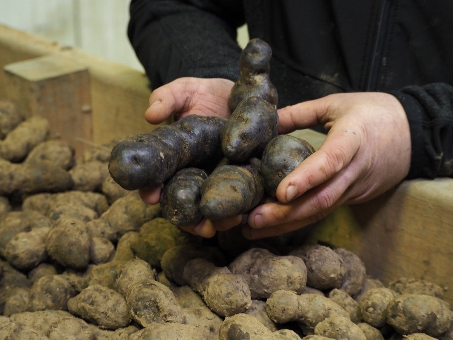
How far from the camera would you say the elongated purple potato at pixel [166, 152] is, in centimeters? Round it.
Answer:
59 cm
